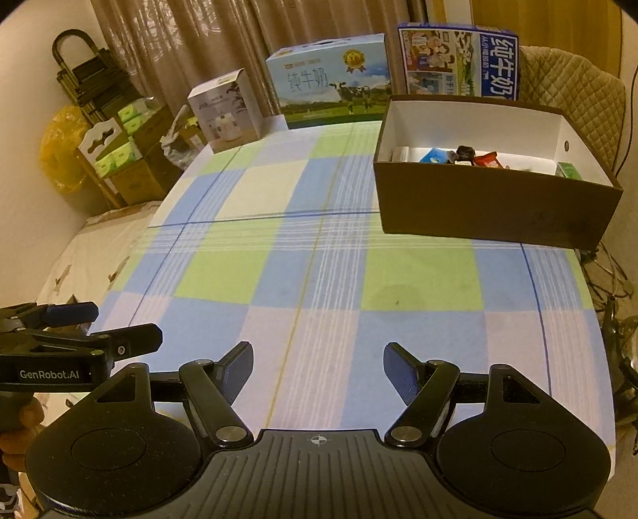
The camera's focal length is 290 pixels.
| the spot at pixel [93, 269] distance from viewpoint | 105 centimetres |
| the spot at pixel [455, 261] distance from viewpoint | 36 centimetres |
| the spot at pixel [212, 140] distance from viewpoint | 69 centimetres |
